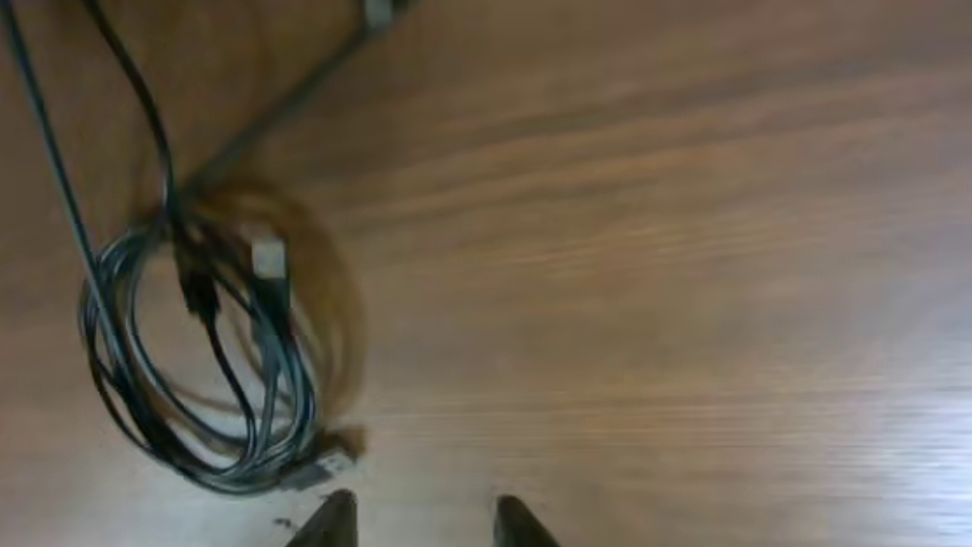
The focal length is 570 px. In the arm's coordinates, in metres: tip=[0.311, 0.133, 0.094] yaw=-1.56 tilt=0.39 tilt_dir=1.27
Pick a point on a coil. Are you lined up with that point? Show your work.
Coil: pixel (208, 378)
Spot straight below the gripper: (544, 331)
Offset right in the picture: about -0.144 m
Offset up in the picture: about -0.041 m
Picture right, in the arm's axes = (cos(yaw), sin(yaw)) = (cos(-1.56), sin(-1.56)) = (0.011, -1.000)
Picture up, in the arm's axes = (-sin(yaw), cos(yaw)) = (1.000, 0.011)
Move = offset right * picture right + offset up * picture up = -0.144 * (0.011, -1.000) + (-0.041) * (1.000, 0.011) = (-0.043, 0.144) m
New position = tip + move = (0.311, 0.133) + (-0.043, 0.144) = (0.268, 0.277) m
Distance to move = sqrt((-0.043)^2 + 0.144^2) = 0.150 m
Lined up (within 0.02 m)? 0.150 >= 0.02, so no
